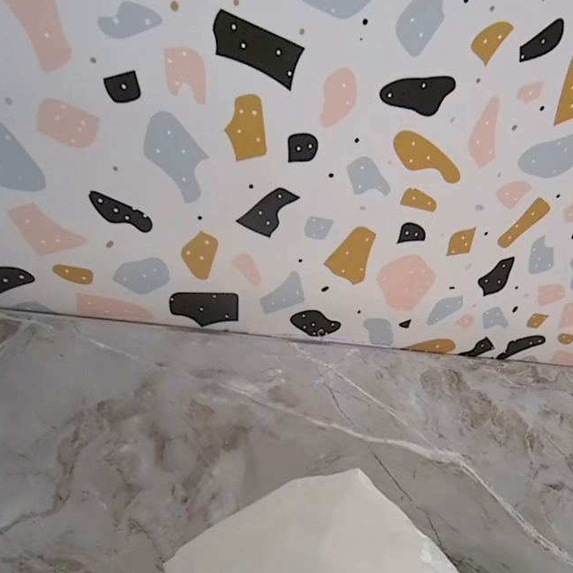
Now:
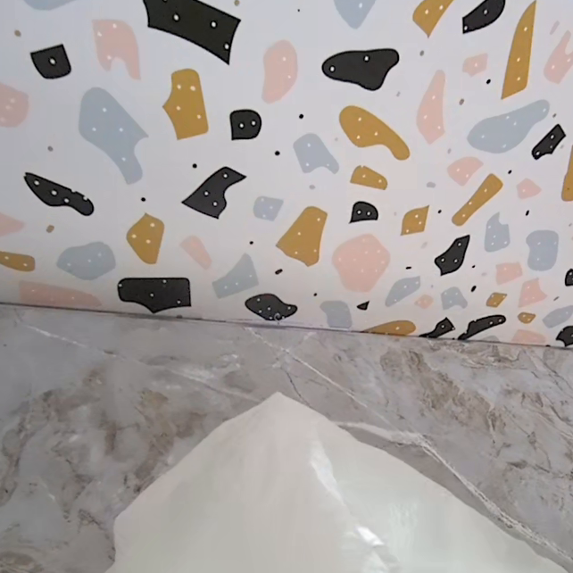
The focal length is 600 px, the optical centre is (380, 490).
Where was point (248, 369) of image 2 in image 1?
[292, 384]
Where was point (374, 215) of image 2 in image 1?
[421, 236]
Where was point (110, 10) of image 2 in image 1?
[181, 38]
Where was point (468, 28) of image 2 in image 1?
[524, 56]
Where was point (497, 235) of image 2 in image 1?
[542, 257]
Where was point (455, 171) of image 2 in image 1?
[504, 195]
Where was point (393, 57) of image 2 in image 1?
[449, 84]
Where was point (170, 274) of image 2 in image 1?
[220, 289]
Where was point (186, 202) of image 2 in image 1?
[241, 220]
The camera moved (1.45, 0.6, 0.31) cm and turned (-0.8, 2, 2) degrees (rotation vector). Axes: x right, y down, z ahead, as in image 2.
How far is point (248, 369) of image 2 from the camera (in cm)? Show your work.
Match in image 1: (292, 384)
Lens distortion: small, but non-square pixels can throw off triangulation
Estimated depth ≈ 48.5 cm
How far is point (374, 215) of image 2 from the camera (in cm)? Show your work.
Match in image 1: (421, 236)
Lens distortion: small, but non-square pixels can throw off triangulation
Estimated depth ≈ 48.4 cm
